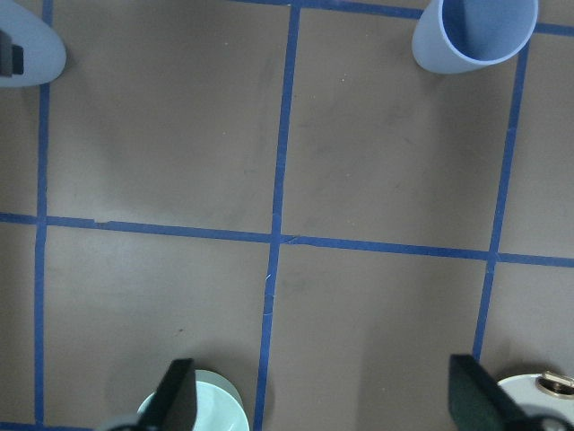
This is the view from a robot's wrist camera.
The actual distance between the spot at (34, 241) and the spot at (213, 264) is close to 187 mm.
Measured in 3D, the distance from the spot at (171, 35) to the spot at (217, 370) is 352 mm.
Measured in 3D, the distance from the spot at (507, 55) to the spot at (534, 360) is 341 mm.
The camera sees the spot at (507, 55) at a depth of 317 mm.
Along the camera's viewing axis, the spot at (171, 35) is 407 mm out.
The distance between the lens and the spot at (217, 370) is 460 mm.
